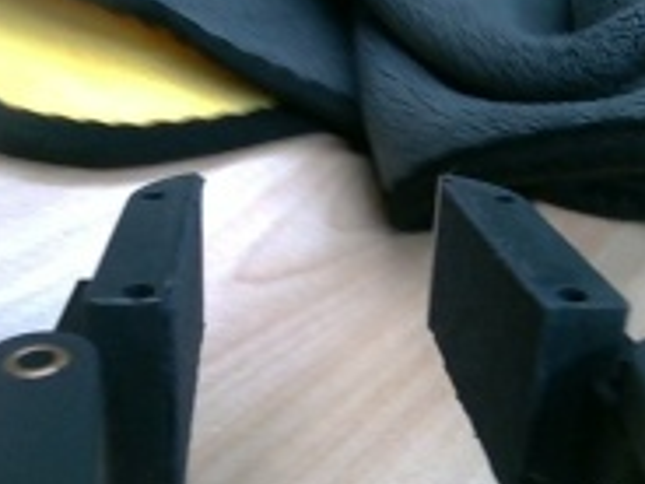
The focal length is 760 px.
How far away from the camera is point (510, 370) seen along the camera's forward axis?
8.2cm

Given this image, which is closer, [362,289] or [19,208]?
[19,208]

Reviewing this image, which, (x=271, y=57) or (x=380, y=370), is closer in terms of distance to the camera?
(x=380, y=370)

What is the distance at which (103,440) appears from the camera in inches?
2.40

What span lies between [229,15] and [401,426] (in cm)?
11.1

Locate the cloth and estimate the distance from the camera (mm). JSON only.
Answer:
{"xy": [415, 36], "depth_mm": 195}

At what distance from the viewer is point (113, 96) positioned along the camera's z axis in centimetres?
17.4

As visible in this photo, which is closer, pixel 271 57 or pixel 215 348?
pixel 215 348

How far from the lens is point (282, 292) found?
16.6cm

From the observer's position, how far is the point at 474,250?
0.297 feet

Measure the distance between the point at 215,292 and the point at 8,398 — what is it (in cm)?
9.7

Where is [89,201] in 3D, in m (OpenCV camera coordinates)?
(-0.050, -0.009, 0.158)

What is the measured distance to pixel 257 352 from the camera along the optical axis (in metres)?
0.15

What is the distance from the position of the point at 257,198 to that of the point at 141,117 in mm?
33

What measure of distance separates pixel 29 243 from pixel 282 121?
0.08 m

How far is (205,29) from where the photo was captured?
0.19m

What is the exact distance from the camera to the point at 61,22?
17.6 centimetres

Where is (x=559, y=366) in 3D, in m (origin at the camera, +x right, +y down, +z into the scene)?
(0.022, 0.012, 0.076)
